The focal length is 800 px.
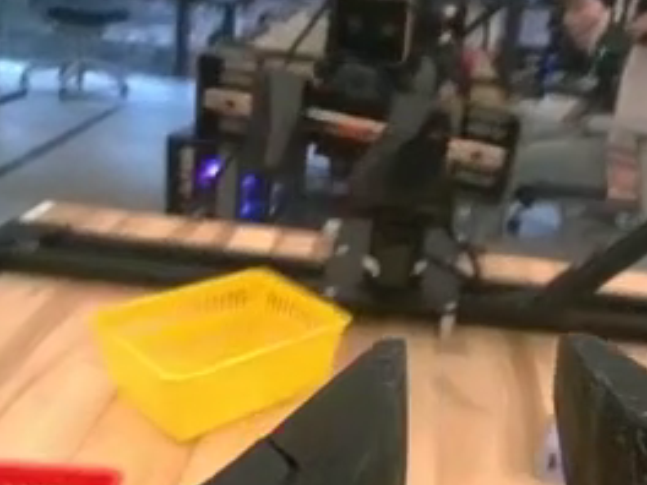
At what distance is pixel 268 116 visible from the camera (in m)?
0.435

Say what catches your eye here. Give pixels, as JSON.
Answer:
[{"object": "yellow basket", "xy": [216, 349]}]

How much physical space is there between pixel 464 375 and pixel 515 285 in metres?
0.167

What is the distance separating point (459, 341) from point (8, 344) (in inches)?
14.21

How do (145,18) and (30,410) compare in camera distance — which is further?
(145,18)

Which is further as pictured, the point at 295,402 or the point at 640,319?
the point at 640,319

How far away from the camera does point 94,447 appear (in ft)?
1.721

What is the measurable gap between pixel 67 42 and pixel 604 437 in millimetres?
4781

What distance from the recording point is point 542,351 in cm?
67.8

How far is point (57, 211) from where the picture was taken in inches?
35.83

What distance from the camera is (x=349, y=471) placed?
0.068 metres

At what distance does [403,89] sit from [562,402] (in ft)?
1.214

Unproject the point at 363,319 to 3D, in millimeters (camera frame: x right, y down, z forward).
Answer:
(38, 69, 713)

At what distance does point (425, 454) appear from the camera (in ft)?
1.748

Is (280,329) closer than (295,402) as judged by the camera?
No

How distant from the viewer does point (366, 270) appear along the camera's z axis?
72.6 centimetres

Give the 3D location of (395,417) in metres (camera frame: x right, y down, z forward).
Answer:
(0.008, 0.018, 0.083)

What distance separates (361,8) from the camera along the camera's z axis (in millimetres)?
430
